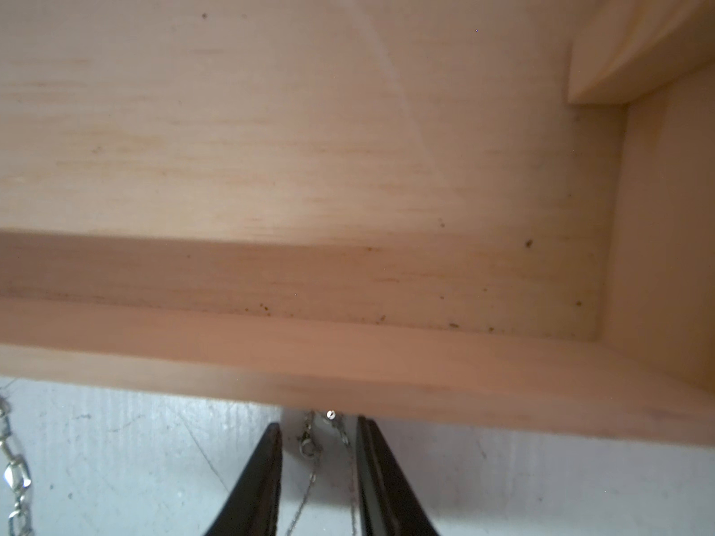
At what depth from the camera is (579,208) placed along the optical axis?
0.09 meters

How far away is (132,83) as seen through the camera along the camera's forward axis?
0.08 meters

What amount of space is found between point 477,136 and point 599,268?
1.87 inches

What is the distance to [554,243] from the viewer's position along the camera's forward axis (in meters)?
0.09

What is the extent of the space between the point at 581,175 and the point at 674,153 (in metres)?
0.02

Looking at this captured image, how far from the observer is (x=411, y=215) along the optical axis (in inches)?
3.50

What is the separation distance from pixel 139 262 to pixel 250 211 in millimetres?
40

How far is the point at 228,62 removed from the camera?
0.08 metres

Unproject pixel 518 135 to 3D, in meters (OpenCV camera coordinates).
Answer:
(0.043, -0.034, 0.087)

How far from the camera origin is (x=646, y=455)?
0.328 ft

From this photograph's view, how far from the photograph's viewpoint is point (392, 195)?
88mm

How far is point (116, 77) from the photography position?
8.3 cm

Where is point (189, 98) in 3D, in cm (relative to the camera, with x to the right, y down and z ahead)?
(-5.0, -4.7, 8.4)

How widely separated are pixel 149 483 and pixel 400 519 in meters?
0.09
